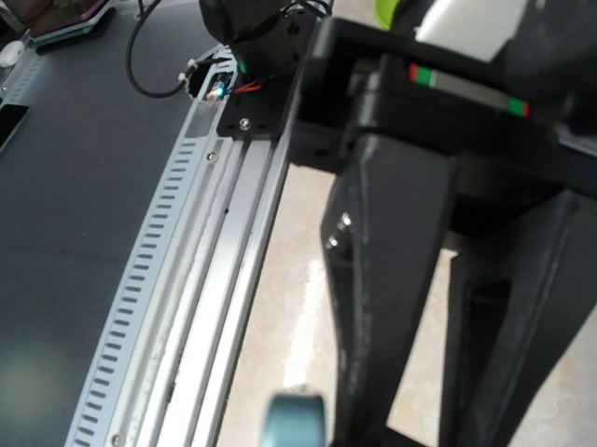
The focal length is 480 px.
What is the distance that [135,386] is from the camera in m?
0.366

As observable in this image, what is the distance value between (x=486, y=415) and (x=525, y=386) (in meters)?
0.011

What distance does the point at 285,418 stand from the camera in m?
0.075

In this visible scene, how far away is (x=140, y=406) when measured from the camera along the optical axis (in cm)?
35.7

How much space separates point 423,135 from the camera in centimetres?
9.5

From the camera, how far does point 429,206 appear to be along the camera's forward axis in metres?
0.095

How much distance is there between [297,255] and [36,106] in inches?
18.93

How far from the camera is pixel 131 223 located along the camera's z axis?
0.456m

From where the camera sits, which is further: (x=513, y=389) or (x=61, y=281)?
(x=61, y=281)

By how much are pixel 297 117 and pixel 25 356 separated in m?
0.420

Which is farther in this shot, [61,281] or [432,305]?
[61,281]

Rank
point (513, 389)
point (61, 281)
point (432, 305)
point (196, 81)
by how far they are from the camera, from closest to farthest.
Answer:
1. point (513, 389)
2. point (432, 305)
3. point (61, 281)
4. point (196, 81)

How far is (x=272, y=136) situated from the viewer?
45.3 cm

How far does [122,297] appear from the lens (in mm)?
414

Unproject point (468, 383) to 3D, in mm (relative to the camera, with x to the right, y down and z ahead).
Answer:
(46, 42, 119)

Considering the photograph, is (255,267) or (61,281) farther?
(61,281)

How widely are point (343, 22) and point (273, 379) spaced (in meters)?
0.290

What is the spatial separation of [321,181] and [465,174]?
1.044 feet

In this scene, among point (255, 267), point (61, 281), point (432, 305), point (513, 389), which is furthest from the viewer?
point (61, 281)

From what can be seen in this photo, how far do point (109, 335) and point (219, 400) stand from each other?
123 mm

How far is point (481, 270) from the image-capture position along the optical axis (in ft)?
0.405

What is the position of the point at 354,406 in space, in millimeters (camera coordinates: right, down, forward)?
(13, 39, 98)

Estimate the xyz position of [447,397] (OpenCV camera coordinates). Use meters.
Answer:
(0.042, 0.047, 0.122)
